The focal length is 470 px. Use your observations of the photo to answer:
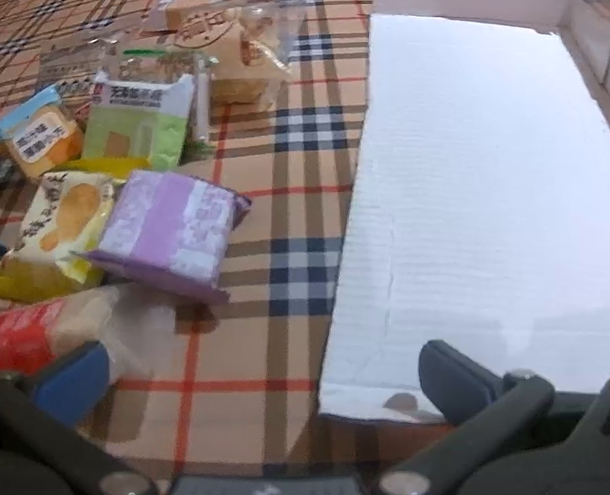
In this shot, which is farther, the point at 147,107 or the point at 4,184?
the point at 4,184

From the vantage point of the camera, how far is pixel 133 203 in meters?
0.191

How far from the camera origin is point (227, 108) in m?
0.278

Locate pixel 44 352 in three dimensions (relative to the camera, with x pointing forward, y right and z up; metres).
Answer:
(0.149, -0.092, -0.038)

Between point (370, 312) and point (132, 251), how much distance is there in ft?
0.317

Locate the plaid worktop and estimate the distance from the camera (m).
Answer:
[282,259], 0.207 m

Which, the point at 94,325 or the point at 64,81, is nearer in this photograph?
the point at 94,325

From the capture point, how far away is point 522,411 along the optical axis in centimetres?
7.6

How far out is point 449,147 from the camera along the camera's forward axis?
24.2cm

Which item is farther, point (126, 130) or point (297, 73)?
point (297, 73)

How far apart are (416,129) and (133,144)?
150 millimetres

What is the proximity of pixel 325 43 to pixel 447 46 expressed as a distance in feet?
0.290

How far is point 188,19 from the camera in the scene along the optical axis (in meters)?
0.262

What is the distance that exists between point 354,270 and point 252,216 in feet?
0.184

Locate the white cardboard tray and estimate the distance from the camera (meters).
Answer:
[493, 202], 0.217 meters

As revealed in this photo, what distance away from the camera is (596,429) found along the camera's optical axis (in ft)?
0.209

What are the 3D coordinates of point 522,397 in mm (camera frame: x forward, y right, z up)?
(81, 42, -28)

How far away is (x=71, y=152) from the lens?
0.808 ft

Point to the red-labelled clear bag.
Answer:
(27,342)

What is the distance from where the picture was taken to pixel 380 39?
31.8 cm
